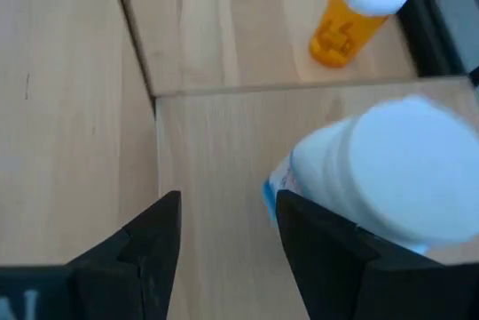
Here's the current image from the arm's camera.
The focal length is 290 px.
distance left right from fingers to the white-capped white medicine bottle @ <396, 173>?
4.0 cm right

